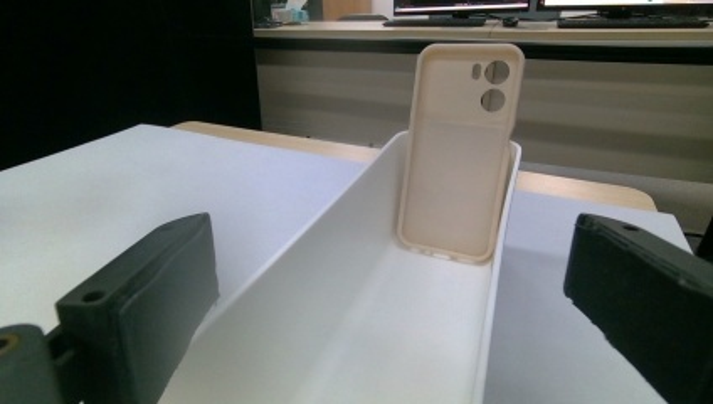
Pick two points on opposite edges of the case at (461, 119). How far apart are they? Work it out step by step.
True span ≈ 17.0 cm
Opposite edges: (442, 254), (473, 44)
Span in the image = √((473 - 442)² + (254 - 44)²) = 212 px
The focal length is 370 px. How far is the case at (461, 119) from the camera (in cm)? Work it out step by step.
Depth = focal length × true span / span in the image = 370 × 17.0 / 212 = 29.7 cm
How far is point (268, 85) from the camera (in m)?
1.805
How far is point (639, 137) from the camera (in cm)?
127.6
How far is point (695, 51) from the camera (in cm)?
83.5
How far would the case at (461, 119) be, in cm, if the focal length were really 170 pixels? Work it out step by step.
Depth = focal length × true span / span in the image = 170 × 17.0 / 212 = 13.6 cm
